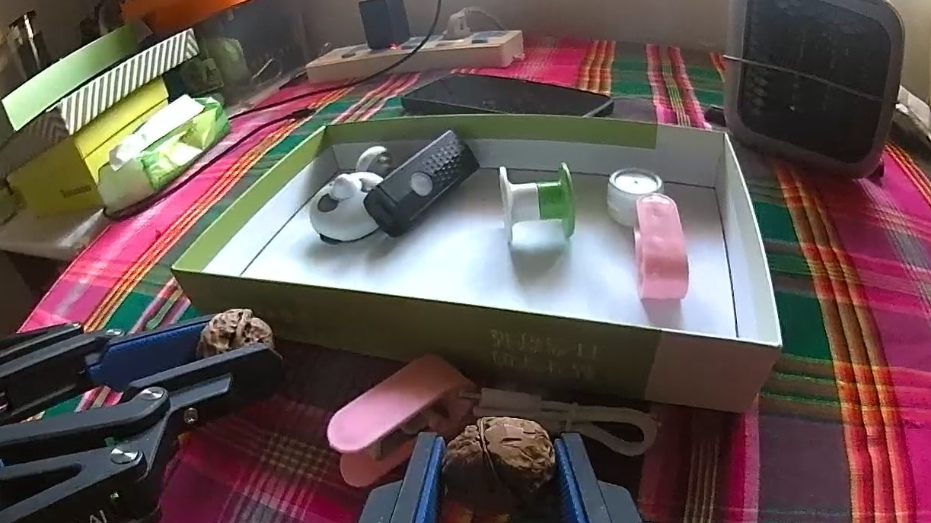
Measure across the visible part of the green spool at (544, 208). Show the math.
Real span ~ 3.0 cm
Edges: (503, 211), (574, 207)
Span in pixels = sqrt((574 - 503)**2 + (211 - 207)**2) = 71 px
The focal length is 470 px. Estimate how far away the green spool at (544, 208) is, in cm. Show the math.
Depth = focal length * real span / span in pixels = 470 * 3.0 / 71 = 19.9 cm
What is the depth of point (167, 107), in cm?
35.1
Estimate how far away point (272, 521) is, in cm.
13.4
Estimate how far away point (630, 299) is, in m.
0.181
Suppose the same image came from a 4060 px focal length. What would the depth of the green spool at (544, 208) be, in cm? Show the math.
Depth = focal length * real span / span in pixels = 4060 * 3.0 / 71 = 171.5 cm
